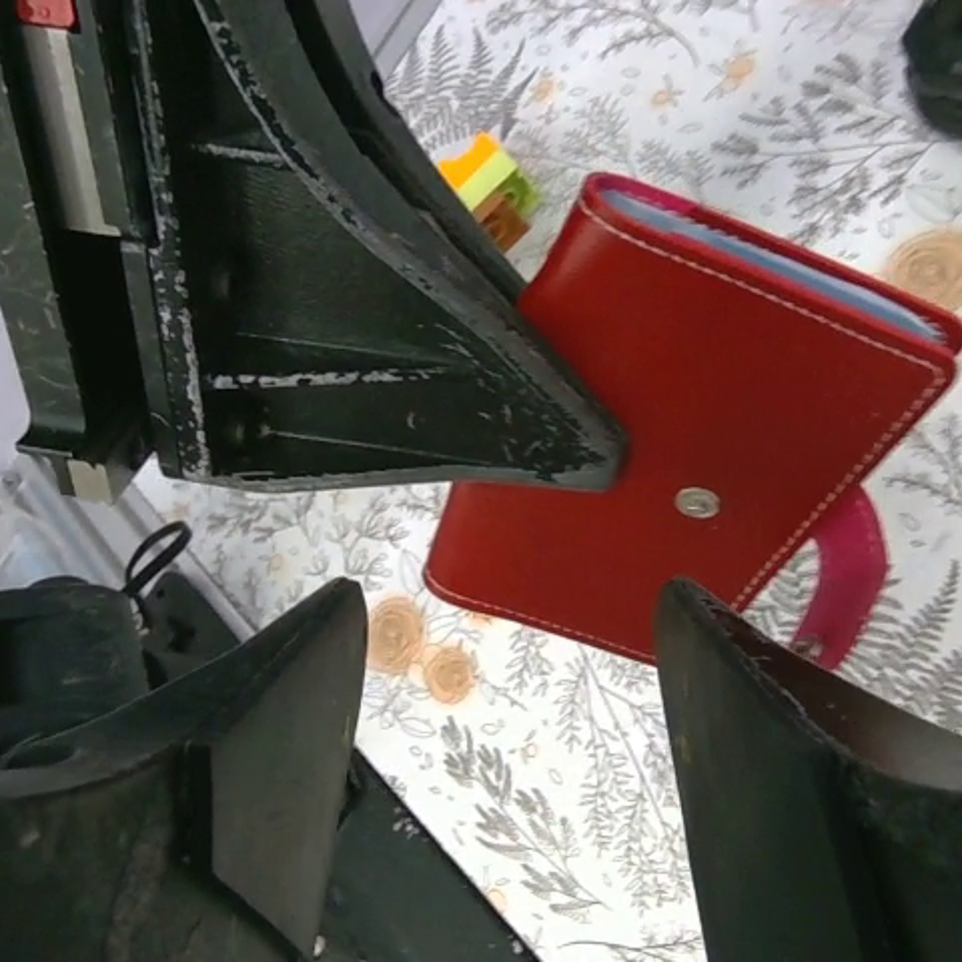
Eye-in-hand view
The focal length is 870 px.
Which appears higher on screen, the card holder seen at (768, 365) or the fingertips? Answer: The card holder seen at (768, 365).
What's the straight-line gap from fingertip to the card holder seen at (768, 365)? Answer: Approximately 6.2 cm.
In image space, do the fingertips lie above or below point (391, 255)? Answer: Below.
